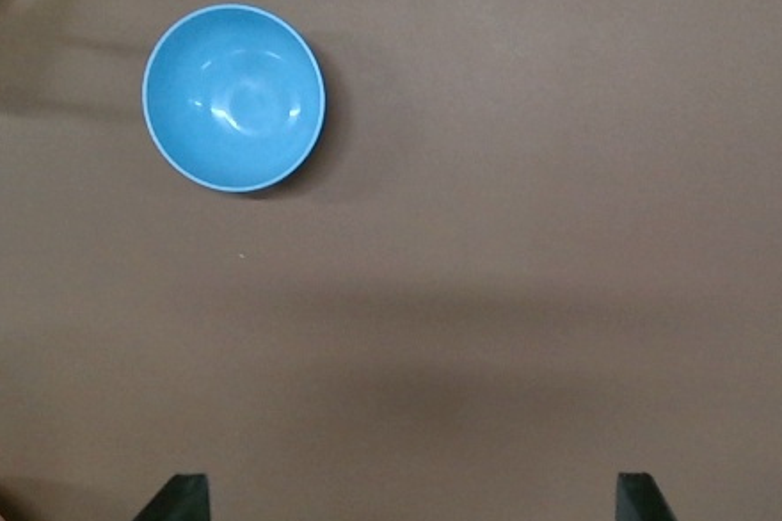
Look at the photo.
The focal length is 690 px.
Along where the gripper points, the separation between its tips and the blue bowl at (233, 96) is 0.385 meters.
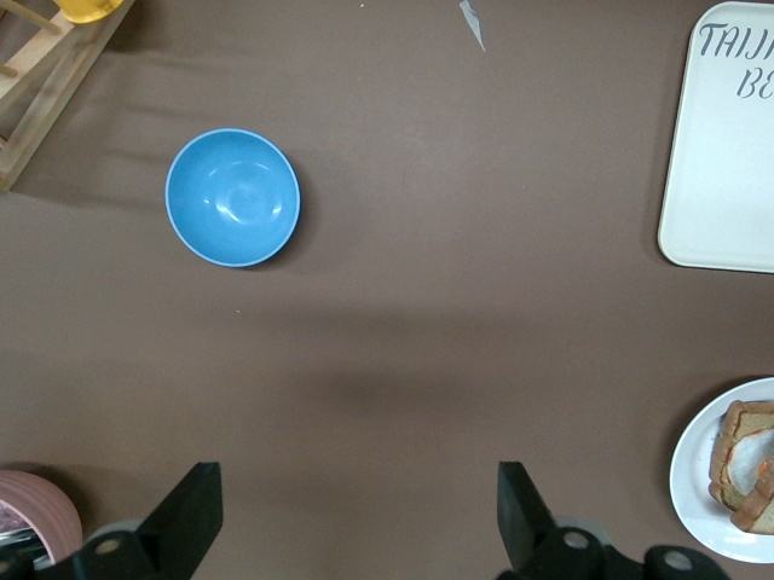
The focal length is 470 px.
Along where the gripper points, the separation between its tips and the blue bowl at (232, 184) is 0.345 meters.
